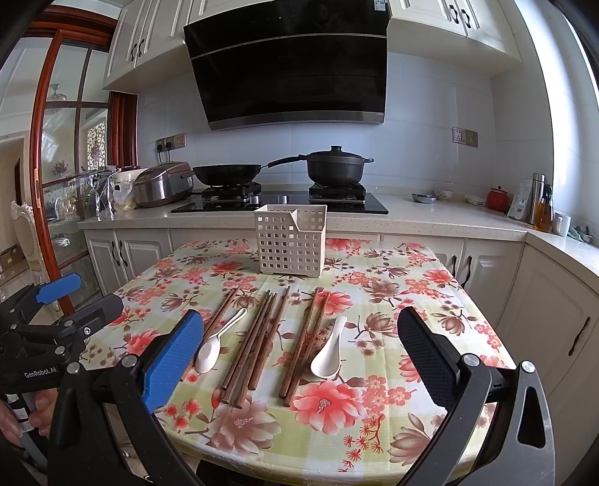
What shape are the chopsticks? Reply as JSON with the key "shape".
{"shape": "long thin sticks"}

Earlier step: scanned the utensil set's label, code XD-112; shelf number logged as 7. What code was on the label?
XD-112

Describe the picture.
A gripper reaches toward a kitchen table with a floral tablecloth, where chopsticks, two white spoons and a holder with holes are laid out in front of a counter and stove.

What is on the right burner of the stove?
It is a dark pot with a lid and a long handle.

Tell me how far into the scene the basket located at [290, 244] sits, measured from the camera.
~0.501 metres

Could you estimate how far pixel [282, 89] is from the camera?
~0.917 metres

